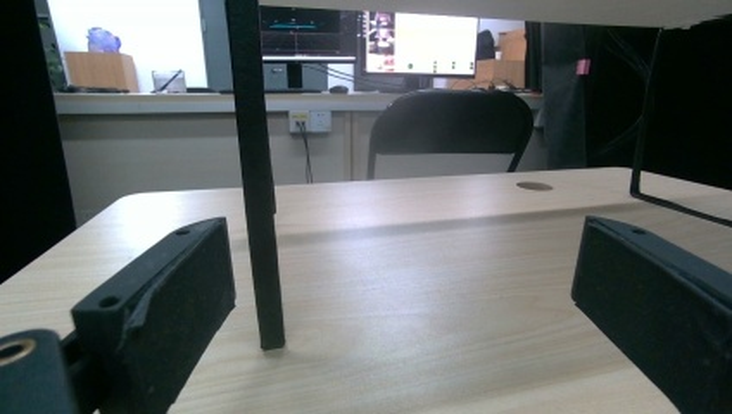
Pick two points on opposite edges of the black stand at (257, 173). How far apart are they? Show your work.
True span ≈ 1.3 cm
Edges: (243, 175), (272, 173)
Span in the image = √((272 − 243)² + (175 − 173)²) = 29 px
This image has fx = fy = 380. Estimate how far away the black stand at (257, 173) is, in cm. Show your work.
Distance = focal length × true span / span in the image = 380 × 1.3 / 29 = 17.0 cm
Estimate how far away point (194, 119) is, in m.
1.41
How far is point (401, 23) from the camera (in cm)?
175.4
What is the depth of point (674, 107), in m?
1.19
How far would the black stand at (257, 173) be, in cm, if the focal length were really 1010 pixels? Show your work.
Distance = focal length × true span / span in the image = 1010 × 1.3 / 29 = 45.3 cm
